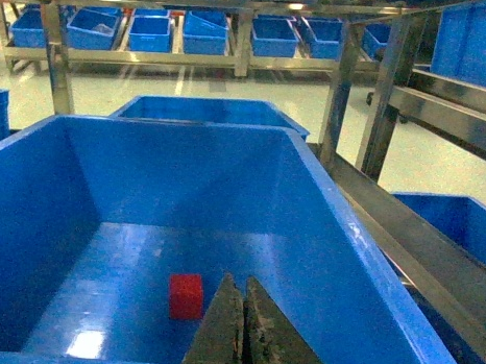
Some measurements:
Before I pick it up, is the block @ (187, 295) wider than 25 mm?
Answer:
yes
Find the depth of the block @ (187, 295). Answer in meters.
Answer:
0.448 m
